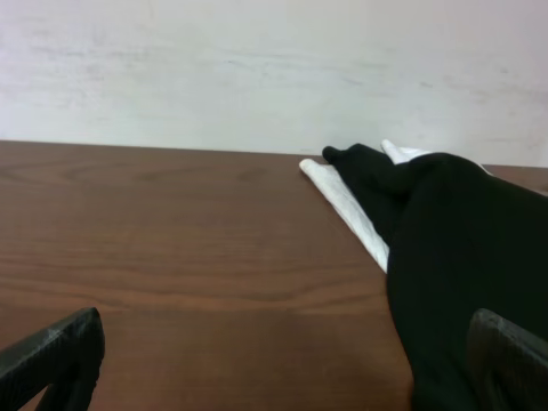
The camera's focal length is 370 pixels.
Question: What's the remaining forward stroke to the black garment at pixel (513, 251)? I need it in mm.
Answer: 247 millimeters

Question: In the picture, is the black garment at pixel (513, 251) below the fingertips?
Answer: no

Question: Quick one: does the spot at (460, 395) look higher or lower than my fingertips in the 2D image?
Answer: lower

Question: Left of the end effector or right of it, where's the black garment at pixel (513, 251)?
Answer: right

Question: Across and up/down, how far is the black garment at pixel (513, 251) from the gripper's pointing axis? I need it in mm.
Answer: 230 millimeters right, 127 millimeters down

